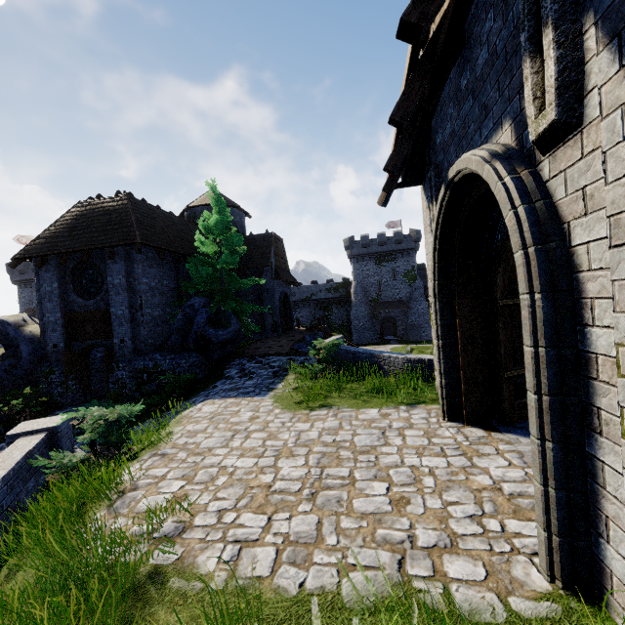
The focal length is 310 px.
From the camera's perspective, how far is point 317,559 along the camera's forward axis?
2881 mm

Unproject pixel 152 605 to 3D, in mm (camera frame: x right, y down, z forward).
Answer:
(-1303, 2395, 2551)

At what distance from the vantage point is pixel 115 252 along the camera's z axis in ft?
48.7

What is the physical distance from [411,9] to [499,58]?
1.38 meters

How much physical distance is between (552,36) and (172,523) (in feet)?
18.1

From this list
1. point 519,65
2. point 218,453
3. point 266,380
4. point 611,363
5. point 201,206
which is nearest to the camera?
point 611,363

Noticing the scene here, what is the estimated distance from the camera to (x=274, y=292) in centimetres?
2636

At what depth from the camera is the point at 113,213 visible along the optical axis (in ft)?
52.2

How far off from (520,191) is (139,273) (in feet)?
52.4

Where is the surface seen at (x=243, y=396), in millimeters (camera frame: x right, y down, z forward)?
(-1878, 2304, 8523)

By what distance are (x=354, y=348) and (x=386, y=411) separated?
5101mm

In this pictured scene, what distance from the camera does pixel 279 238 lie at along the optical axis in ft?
96.4

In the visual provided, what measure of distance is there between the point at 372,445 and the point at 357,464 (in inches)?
24.4

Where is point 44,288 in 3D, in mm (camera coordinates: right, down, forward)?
(-13383, -1194, 15602)

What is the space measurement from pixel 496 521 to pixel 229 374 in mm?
10899

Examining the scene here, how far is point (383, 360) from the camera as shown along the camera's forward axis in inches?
385

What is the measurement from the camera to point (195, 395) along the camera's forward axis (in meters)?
11.3

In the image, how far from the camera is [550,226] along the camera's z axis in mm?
2346

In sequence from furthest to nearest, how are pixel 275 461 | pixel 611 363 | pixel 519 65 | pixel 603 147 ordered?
pixel 275 461 > pixel 519 65 > pixel 611 363 > pixel 603 147

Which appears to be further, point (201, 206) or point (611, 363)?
point (201, 206)

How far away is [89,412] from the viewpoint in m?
6.07

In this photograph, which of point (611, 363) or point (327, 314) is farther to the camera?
point (327, 314)

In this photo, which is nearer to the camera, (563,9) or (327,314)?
(563,9)
